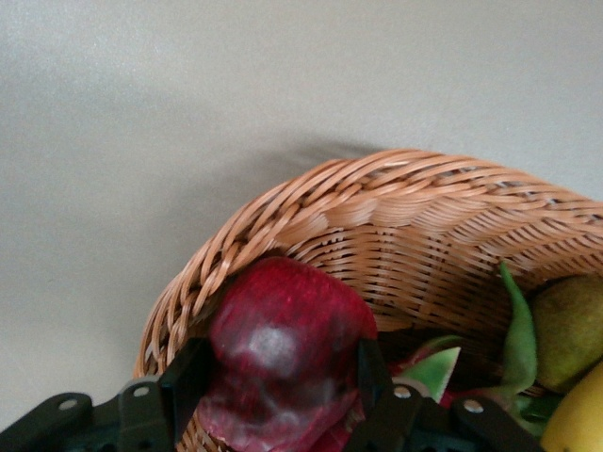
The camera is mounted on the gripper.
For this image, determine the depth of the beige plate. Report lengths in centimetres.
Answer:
I don't see a beige plate.
I want to know how far the point at [80, 56] is from the camera. Report lengths in centimetres.
Answer:
Somewhere near 18.1 centimeters.
What's the depth of the point at [421, 190] in this frame? Report lengths in centimetres.
Answer:
Around 14.5 centimeters.
Can you see whether the dark red apple or the point at [73, 54] is farther from the camera?
Answer:
I'd go with the point at [73, 54].
